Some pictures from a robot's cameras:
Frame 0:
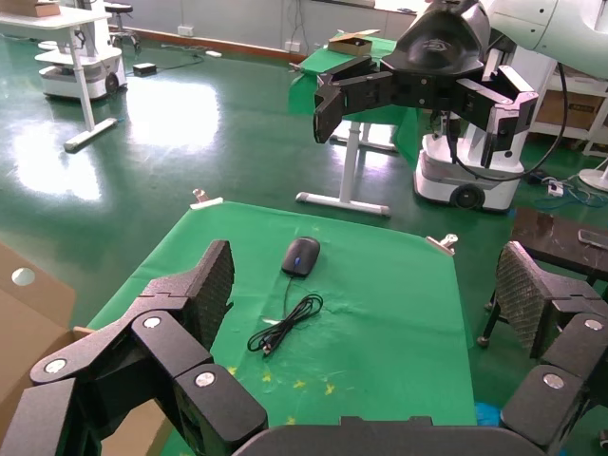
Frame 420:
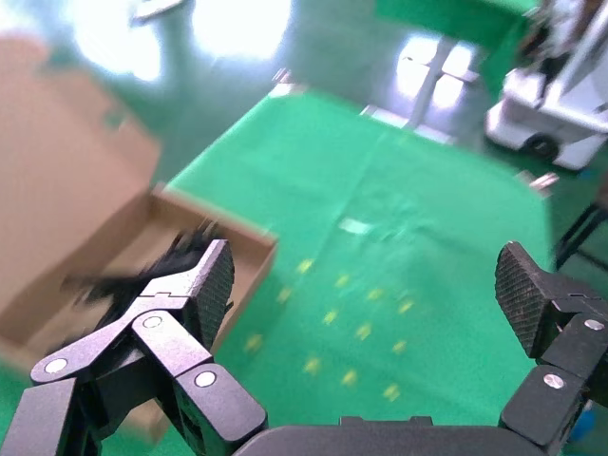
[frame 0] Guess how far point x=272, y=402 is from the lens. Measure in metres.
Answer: Roughly 0.564 meters.
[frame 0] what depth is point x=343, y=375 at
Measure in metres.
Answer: That's 0.598 meters.
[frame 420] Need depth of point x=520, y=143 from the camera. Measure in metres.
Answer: About 2.238 meters.
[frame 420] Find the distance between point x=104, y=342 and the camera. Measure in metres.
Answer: Roughly 0.102 meters from the viewpoint.
